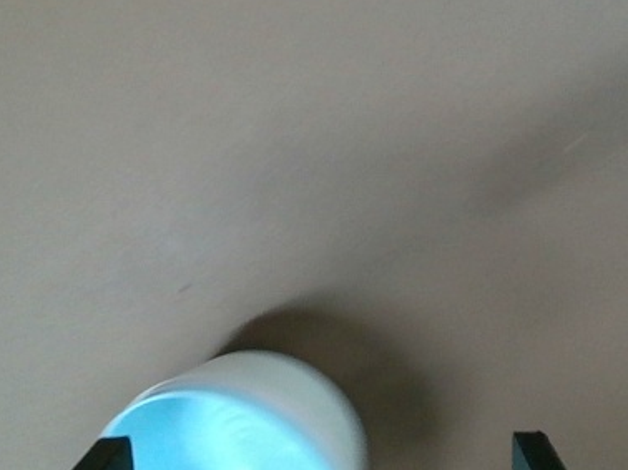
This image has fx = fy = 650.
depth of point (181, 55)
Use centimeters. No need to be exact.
The camera is 28cm from point (181, 55).

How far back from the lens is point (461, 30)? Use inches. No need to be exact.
I'd estimate 9in.

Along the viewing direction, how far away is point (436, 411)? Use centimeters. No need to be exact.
It's 29cm away.

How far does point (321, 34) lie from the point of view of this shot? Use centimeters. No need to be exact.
Close to 26cm.

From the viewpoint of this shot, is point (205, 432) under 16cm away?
No

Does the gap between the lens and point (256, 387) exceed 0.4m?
No

